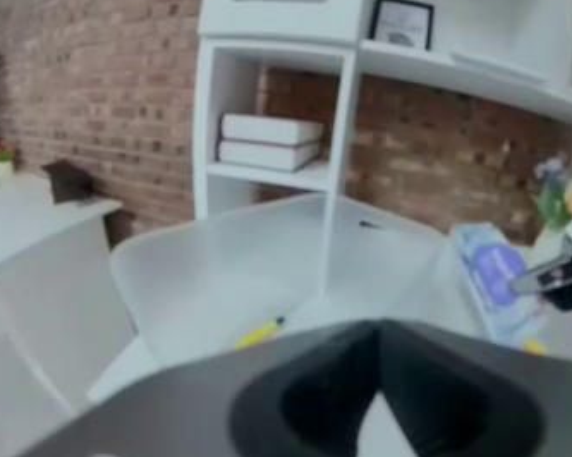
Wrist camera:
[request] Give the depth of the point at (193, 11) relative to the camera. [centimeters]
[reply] The point at (193, 11) sits about 71.4 centimeters away.
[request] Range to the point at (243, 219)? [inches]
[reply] Looks like 15.5 inches.
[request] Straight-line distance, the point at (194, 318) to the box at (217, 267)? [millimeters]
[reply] Estimated: 83 millimeters.
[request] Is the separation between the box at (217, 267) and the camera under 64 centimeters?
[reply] Yes
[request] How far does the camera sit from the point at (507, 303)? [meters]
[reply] About 0.287 meters from the camera.
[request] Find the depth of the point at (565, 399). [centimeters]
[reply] 2.7 centimeters from the camera.
